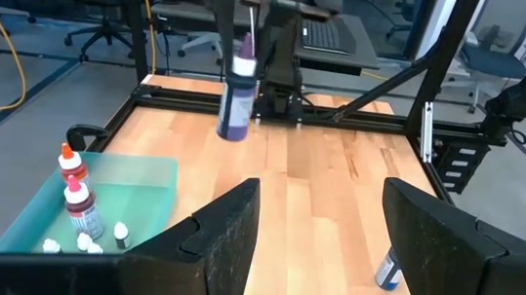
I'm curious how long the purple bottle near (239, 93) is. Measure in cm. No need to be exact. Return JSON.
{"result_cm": 12}
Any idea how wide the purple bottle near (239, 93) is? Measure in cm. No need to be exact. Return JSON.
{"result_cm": 3}
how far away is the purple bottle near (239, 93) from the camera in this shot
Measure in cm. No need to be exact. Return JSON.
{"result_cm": 34}
